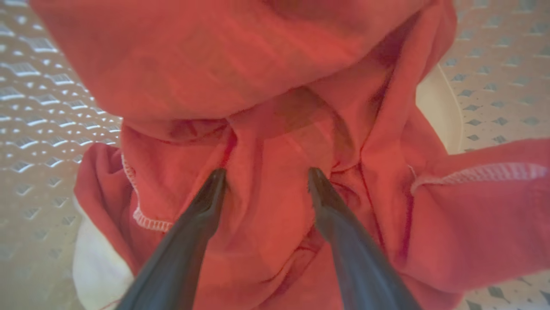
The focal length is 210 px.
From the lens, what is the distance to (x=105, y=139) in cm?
13.2

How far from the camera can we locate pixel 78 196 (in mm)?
128

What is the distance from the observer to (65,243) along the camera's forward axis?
4.78 inches

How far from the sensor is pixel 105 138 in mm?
132
